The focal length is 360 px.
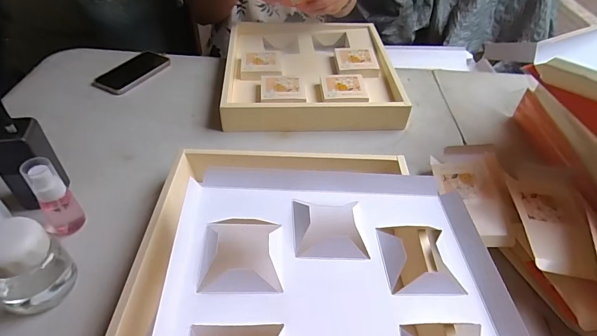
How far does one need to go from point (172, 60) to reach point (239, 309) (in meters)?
0.67

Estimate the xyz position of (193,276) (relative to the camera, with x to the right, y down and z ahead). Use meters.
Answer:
(-0.108, 0.112, 0.372)

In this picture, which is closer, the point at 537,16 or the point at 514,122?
the point at 514,122

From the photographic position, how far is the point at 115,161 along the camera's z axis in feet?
1.99

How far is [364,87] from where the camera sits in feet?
2.34

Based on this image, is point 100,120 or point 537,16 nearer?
point 100,120

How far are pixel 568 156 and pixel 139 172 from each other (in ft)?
2.30

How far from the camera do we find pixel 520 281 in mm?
470

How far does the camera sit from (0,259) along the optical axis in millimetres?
360

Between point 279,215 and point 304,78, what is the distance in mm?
394

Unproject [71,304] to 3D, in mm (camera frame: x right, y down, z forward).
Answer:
(-271, 163, 431)

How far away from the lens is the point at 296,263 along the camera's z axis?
1.304ft

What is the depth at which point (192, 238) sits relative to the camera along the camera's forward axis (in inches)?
15.45

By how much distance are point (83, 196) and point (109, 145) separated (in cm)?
12.3

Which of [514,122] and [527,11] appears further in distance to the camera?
[527,11]

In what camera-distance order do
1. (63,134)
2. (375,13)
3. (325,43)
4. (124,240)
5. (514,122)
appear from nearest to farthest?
1. (124,240)
2. (63,134)
3. (514,122)
4. (325,43)
5. (375,13)

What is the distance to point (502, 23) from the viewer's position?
1906mm

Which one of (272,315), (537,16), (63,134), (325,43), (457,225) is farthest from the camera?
(537,16)

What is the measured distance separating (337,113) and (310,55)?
0.20 m

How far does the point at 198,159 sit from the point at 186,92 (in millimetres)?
266

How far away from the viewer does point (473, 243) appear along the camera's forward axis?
429 mm

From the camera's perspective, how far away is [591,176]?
0.53m

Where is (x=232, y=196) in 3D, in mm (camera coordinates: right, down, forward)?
(-84, 37, 461)
